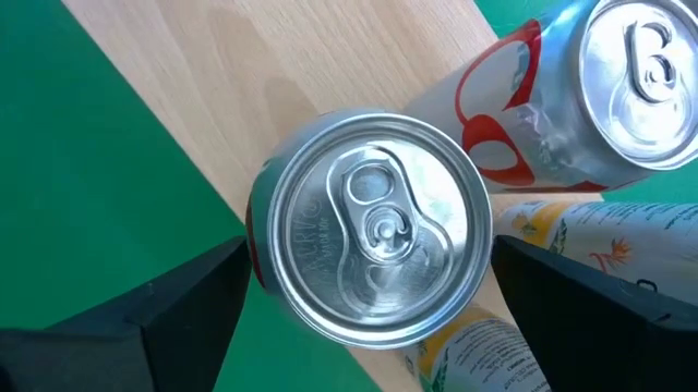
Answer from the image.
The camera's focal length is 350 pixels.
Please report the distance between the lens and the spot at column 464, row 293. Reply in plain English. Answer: Roughly 3.9 inches.
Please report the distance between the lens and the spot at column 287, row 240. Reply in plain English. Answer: Roughly 3.6 inches.
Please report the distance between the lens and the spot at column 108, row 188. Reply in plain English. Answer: Roughly 8.9 inches.
